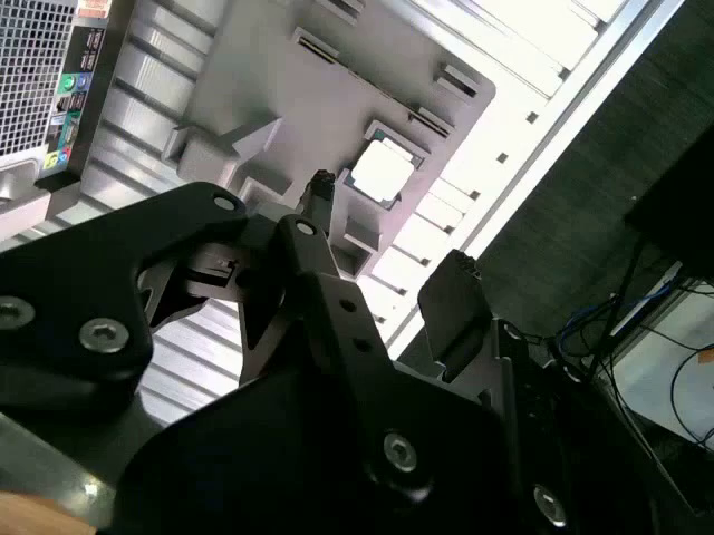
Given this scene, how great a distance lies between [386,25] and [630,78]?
1047 mm

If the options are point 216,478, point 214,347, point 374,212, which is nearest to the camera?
point 216,478

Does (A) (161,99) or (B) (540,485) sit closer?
(B) (540,485)

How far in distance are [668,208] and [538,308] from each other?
453 mm

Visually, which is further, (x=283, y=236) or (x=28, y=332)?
(x=283, y=236)

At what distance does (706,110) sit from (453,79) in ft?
3.773

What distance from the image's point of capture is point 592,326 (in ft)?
4.405

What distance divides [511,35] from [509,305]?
4.051 feet

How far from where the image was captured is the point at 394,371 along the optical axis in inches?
3.10

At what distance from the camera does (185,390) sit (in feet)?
1.445

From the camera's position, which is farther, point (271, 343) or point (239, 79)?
point (239, 79)

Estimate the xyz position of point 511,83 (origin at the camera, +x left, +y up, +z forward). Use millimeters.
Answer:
(-101, 118, 284)

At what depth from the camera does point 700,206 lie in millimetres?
1106

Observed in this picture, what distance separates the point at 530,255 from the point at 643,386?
58.0 centimetres

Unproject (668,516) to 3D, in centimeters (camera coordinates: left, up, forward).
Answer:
(-5.8, -4.6, 8.0)

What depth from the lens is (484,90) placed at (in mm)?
282

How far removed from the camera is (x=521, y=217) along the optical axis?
1242 millimetres

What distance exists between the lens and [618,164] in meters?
1.150

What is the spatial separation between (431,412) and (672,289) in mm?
1434

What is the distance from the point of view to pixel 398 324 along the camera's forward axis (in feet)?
1.282

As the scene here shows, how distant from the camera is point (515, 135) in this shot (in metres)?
0.302

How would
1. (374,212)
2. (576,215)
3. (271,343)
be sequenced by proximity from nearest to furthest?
(271,343)
(374,212)
(576,215)

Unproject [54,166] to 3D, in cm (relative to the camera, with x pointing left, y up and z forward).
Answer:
(21.7, 7.1, 31.6)
